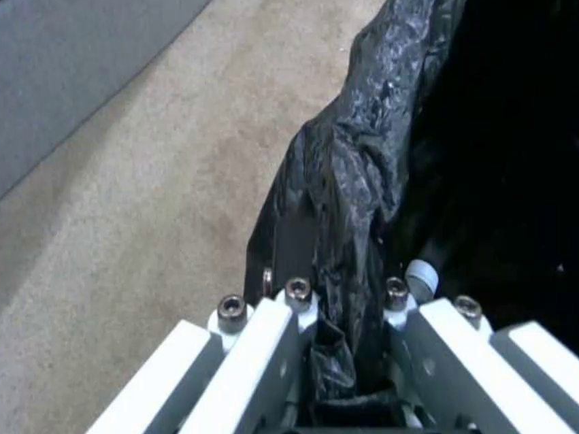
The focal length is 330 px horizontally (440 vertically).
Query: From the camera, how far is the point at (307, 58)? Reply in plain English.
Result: The camera is 25.7 inches from the point at (307, 58).
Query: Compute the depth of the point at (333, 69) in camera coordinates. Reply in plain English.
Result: Its depth is about 25.5 inches.
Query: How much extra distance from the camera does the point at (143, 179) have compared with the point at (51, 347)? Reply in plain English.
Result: Roughly 4.2 inches farther from the camera.
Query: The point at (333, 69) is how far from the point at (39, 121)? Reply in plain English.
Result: I get 19.2 inches.
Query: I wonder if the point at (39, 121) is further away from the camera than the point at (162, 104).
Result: Nope.
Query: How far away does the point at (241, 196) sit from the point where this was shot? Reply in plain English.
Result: It's roughly 20.1 inches from the lens.
